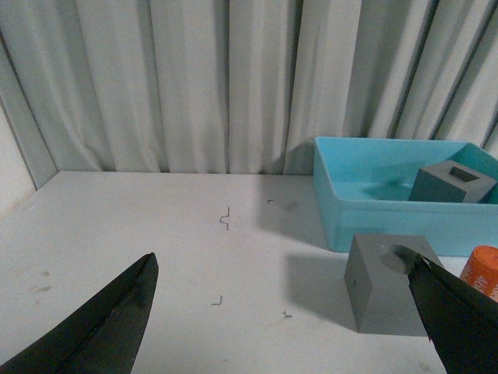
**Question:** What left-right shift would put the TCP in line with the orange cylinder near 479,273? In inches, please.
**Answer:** right 10.2in

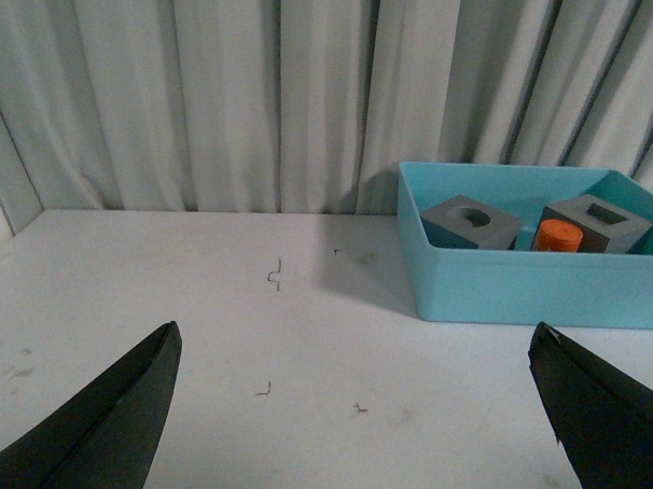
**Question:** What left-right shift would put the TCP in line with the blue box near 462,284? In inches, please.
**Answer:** right 6.0in

